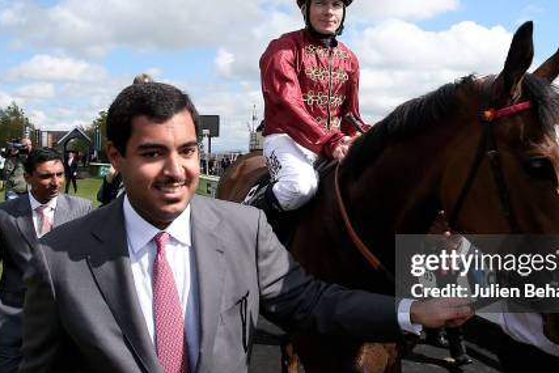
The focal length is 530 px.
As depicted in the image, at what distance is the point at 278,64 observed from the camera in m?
3.00

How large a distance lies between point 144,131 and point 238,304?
20.8 inches

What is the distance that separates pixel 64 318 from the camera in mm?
1317

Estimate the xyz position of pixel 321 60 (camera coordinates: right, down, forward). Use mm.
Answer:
(249, -742, 3131)

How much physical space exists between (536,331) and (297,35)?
6.69 feet

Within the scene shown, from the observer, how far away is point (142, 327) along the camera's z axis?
1.32 meters

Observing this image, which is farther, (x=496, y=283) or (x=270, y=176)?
(x=270, y=176)

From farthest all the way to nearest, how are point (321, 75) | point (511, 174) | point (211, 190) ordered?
point (211, 190) → point (321, 75) → point (511, 174)

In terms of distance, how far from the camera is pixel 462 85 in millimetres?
1984

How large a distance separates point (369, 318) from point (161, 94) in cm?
86

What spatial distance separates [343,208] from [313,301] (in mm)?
787

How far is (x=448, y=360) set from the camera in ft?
16.8

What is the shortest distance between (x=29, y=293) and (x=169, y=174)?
0.45 m

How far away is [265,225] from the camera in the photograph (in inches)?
65.9

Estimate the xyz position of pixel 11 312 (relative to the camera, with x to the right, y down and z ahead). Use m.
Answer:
(-1.55, 0.73, 3.23)

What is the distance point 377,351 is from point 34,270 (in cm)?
156

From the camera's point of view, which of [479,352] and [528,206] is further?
[479,352]

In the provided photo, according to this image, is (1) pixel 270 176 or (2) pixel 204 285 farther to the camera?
(1) pixel 270 176

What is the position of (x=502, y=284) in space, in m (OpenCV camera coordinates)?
(0.75, 0.33, 1.74)

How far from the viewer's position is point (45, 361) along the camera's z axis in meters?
1.34

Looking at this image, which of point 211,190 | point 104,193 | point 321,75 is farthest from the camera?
point 211,190

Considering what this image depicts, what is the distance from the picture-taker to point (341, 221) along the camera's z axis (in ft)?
8.09

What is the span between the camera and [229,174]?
5655 mm
